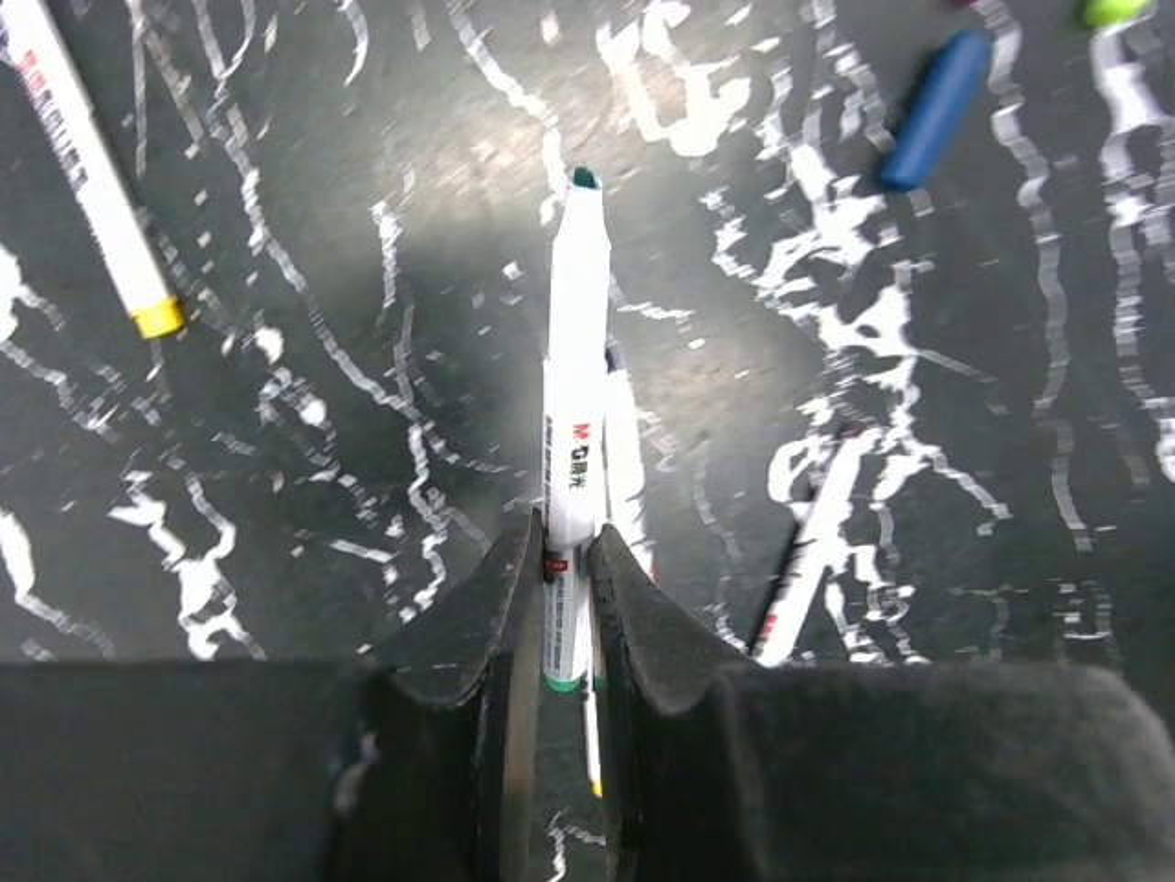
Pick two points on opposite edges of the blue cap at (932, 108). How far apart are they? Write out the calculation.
Physical span: about 1.4 cm
Edges: (915, 100), (957, 121)
Span in pixels = sqrt((957 - 915)^2 + (121 - 100)^2) = 47 px
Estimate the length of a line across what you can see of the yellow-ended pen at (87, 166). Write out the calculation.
Physical span: about 1.1 cm
Edges: (67, 176), (110, 156)
Span in pixels = sqrt((110 - 67)^2 + (176 - 156)^2) = 47 px
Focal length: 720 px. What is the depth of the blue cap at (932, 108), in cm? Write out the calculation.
Distance = focal length * physical span / span in pixels = 720 * 1.4 / 47 = 21.4 cm
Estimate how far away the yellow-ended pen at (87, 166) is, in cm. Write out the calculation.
Distance = focal length * physical span / span in pixels = 720 * 1.1 / 47 = 16.9 cm
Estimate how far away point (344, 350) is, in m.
0.201
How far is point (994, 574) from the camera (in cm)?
25.6
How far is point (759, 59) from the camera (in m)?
0.198
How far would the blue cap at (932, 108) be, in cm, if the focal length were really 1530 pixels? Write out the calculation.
Distance = focal length * physical span / span in pixels = 1530 * 1.4 / 47 = 45.6 cm
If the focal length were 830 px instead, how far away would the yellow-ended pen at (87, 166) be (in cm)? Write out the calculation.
Distance = focal length * physical span / span in pixels = 830 * 1.1 / 47 = 19.4 cm
